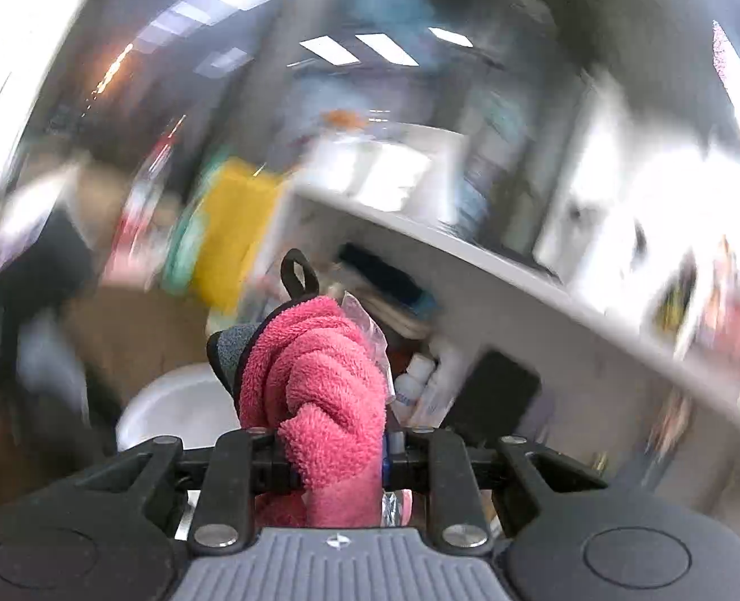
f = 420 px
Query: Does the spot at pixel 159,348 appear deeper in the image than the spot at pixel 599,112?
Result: no
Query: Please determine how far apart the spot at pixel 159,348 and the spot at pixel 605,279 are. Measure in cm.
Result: 245.8
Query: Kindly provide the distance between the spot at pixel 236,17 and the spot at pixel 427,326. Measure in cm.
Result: 101.8
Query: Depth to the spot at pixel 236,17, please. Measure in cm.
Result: 94.8
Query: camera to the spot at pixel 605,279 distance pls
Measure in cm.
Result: 224.0
